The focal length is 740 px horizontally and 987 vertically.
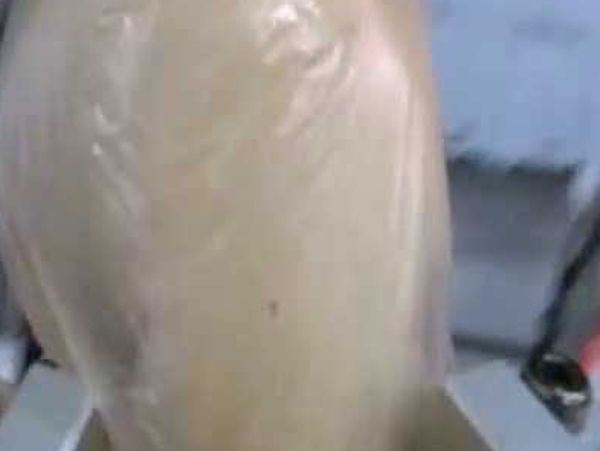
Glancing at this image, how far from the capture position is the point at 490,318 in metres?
3.25

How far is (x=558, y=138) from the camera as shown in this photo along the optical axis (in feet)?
9.85

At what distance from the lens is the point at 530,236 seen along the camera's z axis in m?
3.21

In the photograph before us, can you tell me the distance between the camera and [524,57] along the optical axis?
292.0 centimetres

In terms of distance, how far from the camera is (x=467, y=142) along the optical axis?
9.483 ft
